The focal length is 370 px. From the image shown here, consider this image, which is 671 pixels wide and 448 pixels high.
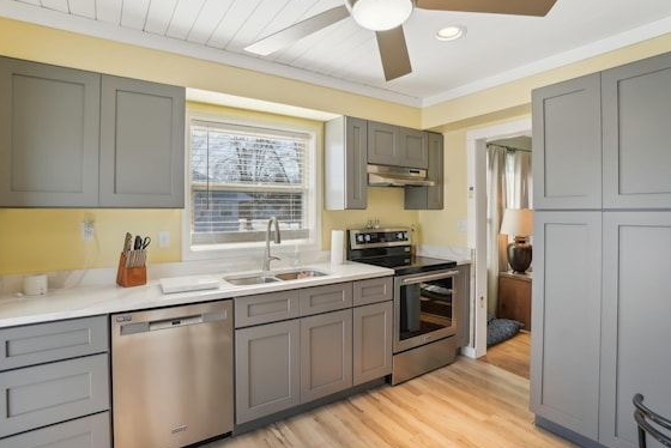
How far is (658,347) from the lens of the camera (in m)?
1.87

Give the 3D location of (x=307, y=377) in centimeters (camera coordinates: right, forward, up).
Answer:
(-19, 250, -104)

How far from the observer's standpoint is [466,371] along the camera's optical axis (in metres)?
3.25

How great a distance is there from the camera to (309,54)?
2588 mm

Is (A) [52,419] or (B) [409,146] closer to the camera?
(A) [52,419]

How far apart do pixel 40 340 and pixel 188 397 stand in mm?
789

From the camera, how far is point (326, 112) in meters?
3.01

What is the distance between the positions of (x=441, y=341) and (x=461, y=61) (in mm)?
2321

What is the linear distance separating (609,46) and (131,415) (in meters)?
3.54

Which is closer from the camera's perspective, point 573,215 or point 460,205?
point 573,215

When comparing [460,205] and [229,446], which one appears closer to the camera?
[229,446]

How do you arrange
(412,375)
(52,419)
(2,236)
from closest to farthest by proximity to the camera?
(52,419) → (2,236) → (412,375)

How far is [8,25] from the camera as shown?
1930 millimetres

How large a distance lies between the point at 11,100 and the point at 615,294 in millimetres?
3318

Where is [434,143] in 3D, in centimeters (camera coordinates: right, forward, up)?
(98, 365, 81)

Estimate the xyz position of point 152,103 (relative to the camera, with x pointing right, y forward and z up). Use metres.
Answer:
(-1.10, 2.18, 0.72)

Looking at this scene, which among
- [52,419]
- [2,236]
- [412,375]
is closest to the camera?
[52,419]

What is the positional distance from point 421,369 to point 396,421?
0.74 metres

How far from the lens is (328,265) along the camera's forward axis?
3173mm

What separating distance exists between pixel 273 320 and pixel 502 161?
367 cm

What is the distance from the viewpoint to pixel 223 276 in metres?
2.65

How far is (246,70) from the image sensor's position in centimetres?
262

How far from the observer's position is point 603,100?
2051mm
